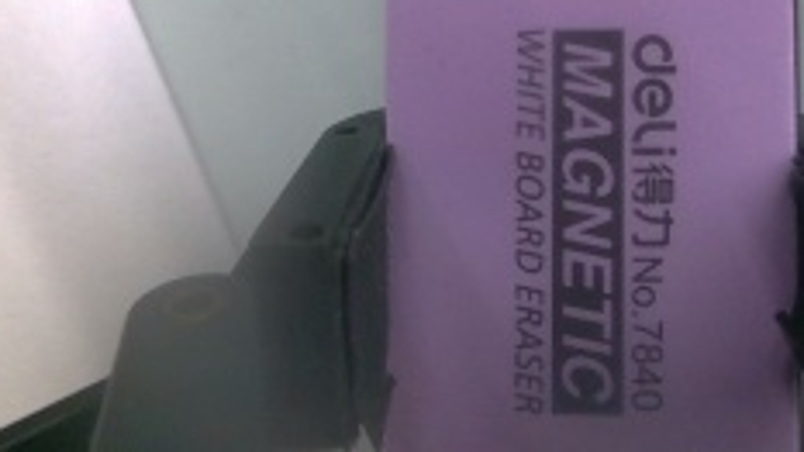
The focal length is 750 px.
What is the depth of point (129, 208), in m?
0.152
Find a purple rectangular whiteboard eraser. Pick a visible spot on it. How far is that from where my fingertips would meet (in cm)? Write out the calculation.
Where the fingertips would meet: pixel (575, 177), depth ≈ 11.2 cm
Purple rectangular whiteboard eraser: pixel (591, 77), depth ≈ 7.9 cm
Ahead = object depth − fingertip depth = 7.9 − 11.2 = -3.3 cm
Right of the fingertips ≈ -0.1 cm
Down from the fingertips ≈ -1.3 cm
Distance = √(ahead² + right² + down²) = √((-3.3)² + (-0.1)² + (-1.3)²) = 3.5 cm
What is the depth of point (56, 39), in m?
0.161
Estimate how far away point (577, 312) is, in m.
0.078
